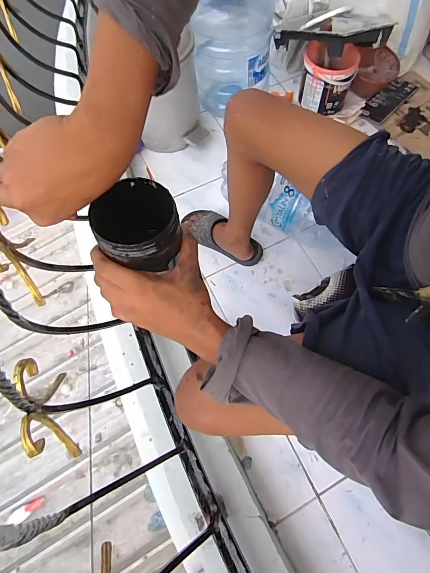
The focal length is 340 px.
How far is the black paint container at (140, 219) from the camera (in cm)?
36.7
